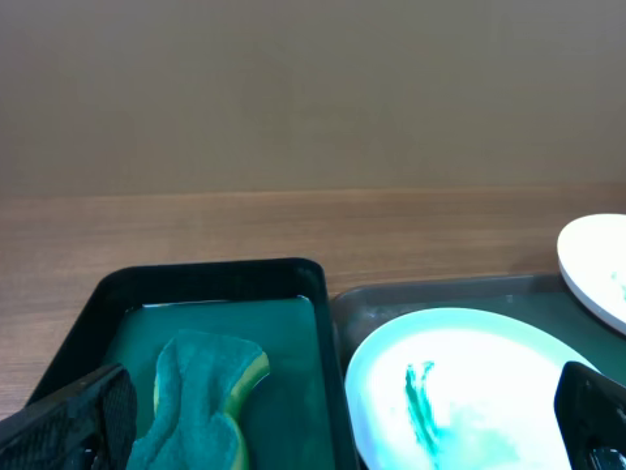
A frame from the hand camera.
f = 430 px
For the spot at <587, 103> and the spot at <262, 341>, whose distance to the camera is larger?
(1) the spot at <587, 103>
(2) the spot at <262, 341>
(1)
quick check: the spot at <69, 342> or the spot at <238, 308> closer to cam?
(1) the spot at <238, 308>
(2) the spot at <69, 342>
(2)
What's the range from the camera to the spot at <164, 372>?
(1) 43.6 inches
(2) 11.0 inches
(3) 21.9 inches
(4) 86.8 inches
(2)
